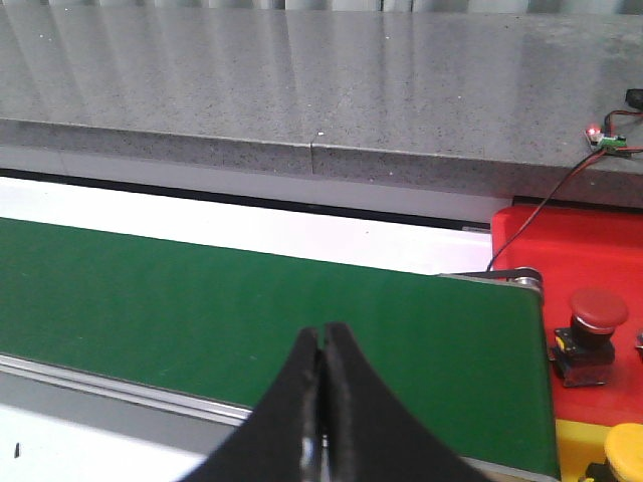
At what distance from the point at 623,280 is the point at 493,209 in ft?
0.455

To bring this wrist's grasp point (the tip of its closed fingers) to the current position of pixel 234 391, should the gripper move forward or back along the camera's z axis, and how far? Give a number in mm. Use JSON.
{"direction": "forward", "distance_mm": 203}

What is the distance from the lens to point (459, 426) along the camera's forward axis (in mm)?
292

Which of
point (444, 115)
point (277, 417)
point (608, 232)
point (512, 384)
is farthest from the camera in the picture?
point (444, 115)

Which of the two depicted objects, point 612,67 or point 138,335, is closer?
point 138,335

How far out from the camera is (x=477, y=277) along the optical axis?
40.2cm

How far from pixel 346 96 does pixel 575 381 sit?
428 mm

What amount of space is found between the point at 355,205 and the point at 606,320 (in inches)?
12.05

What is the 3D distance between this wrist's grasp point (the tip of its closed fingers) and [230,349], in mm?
246

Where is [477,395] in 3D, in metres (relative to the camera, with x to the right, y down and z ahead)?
(0.099, 0.103, 0.309)

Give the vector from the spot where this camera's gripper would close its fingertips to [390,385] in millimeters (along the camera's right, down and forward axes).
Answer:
(43, 68, 201)

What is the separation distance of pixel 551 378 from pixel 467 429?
0.074 meters

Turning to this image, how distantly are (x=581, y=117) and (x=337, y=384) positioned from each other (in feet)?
1.915

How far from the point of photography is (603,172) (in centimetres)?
47.2

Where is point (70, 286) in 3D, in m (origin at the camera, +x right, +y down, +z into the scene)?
(-0.206, 0.047, 0.414)

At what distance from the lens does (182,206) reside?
63.6 cm

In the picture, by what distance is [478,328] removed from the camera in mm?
351

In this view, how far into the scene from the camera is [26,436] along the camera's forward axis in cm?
38.1

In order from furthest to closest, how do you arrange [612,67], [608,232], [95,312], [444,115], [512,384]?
[612,67] > [444,115] > [608,232] > [95,312] > [512,384]

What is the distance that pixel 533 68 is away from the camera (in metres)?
0.704

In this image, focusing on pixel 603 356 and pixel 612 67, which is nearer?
pixel 603 356

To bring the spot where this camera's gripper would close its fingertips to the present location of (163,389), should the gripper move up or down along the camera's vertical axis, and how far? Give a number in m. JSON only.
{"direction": "down", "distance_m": 0.072}

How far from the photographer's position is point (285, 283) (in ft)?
1.316

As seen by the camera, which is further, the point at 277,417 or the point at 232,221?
the point at 232,221

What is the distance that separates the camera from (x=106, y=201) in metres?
0.655

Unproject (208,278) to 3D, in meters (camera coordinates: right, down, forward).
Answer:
(-0.092, 0.041, 0.412)

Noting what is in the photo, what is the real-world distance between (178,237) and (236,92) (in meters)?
0.227
